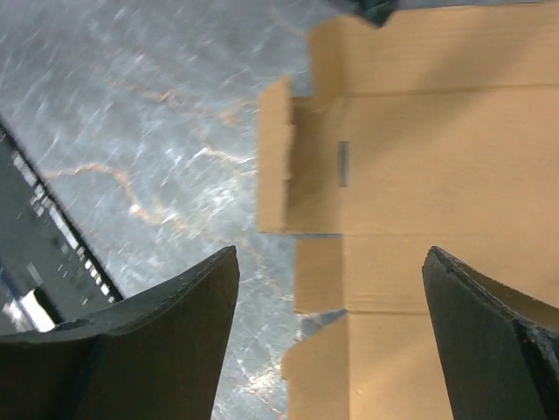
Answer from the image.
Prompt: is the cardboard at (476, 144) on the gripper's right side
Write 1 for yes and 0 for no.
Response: 1

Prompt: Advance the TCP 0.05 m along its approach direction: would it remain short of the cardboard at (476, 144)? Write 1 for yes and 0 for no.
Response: 1

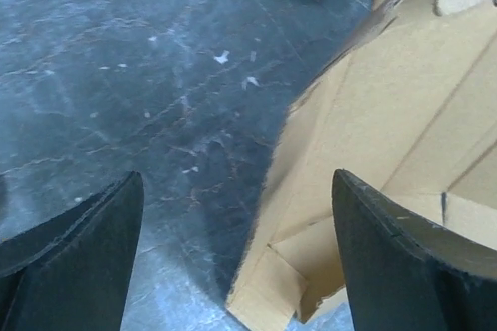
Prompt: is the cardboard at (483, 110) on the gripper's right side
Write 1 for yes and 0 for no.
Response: 1

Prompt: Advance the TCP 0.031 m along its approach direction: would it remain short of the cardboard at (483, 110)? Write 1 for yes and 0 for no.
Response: 1

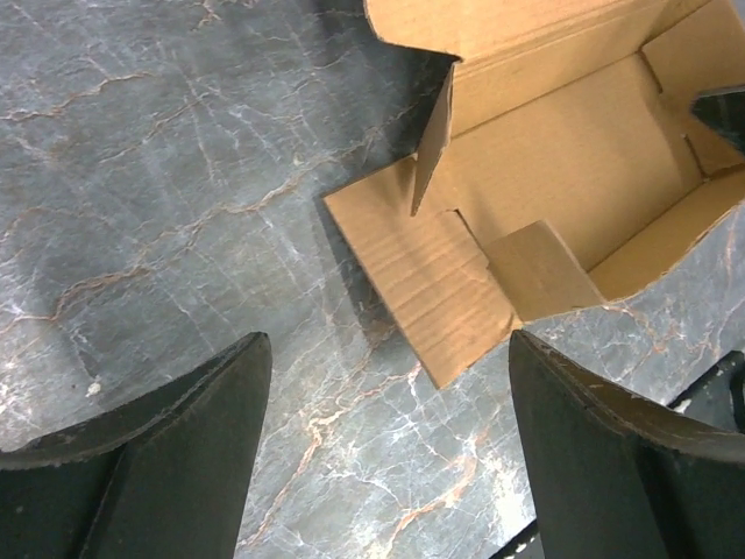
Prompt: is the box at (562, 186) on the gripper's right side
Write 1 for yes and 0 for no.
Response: 1

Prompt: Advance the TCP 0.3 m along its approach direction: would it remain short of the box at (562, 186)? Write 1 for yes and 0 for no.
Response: 0

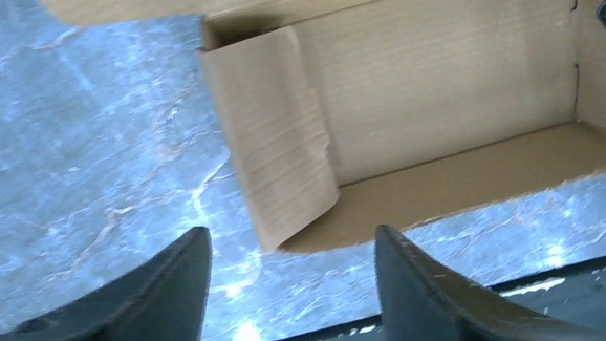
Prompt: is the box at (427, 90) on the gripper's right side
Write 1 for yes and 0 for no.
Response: 1

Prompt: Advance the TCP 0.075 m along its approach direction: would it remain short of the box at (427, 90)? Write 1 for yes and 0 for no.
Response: 1

